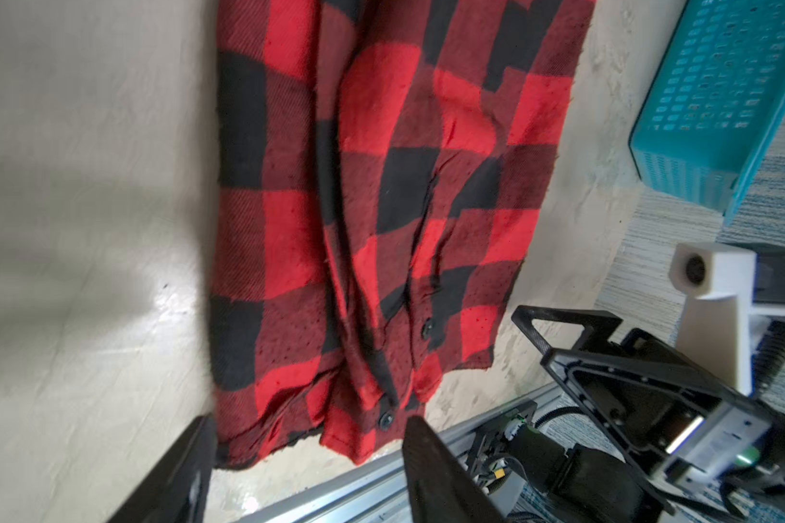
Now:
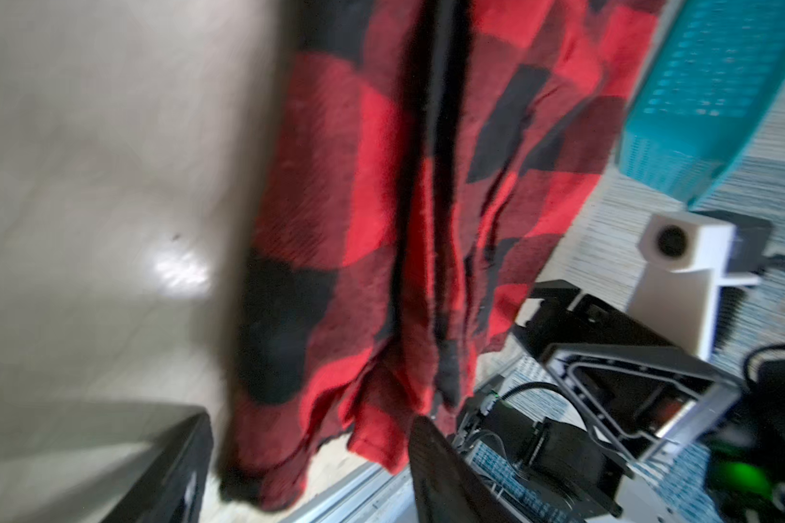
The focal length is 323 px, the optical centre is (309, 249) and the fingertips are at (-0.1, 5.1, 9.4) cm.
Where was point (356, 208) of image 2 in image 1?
[270, 264]
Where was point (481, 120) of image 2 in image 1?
[362, 198]
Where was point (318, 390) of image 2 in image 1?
[274, 387]
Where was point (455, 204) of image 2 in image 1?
[356, 253]
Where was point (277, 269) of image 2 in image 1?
[223, 302]
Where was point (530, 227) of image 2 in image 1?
[482, 256]
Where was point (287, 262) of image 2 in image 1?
[227, 298]
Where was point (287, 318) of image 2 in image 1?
[234, 332]
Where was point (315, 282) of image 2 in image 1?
[247, 309]
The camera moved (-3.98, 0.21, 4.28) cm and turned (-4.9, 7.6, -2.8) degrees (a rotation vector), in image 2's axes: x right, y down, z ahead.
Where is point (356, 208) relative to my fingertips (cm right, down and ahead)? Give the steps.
In image 1: (270, 264)
Lens distortion: small
With the camera's turn undone = (270, 264) rotated by (4.9, -7.6, 2.8) degrees = (226, 233)
Disparity in x = 226 - 356 = -130 px
Pixels from centre = 226 - 309 = -83 px
Depth = (focal length * move right - pixels from centre * move ahead) / disparity = (323 * (-3.98) - (-83) * 4.28) / (-130) = (-1285.54 - (-355.24)) / (-130) = -930.3 / (-130) = 7.2 cm
Right of the camera = (x - centre x) * depth / focal length = (356 - 309) * 7.2 / 323 = 1.0 cm
Down from the camera = (y - centre y) * depth / focal length = (208 - 249) * 7.2 / 323 = -0.9 cm
Offset = (right, down, depth) - fingertips = (1.0, -0.9, 7.2) - (-0.1, 5.1, 9.4) = (1.1, -6.0, -2.2) cm
Would the fingertips close on that exact spot? no
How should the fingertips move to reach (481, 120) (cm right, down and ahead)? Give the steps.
In image 1: (362, 198)
Lens distortion: small
With the camera's turn undone = (362, 198) rotated by (4.9, -7.6, 2.8) degrees = (322, 172)
Disparity in x = 322 - 481 = -159 px
Pixels from centre = 322 - 309 = 13 px
Depth = (focal length * move right - pixels from centre * move ahead) / disparity = (323 * (-3.98) - 13 * 4.28) / (-159) = (-1285.54 - 55.64) / (-159) = -1341.18 / (-159) = 8.4 cm
Right of the camera ≈ 4.6 cm
Down from the camera ≈ -3.2 cm
Offset = (right, down, depth) - fingertips = (4.6, -3.2, 8.4) - (-0.1, 5.1, 9.4) = (4.7, -8.3, -1.0) cm
Would the fingertips close on that exact spot? no
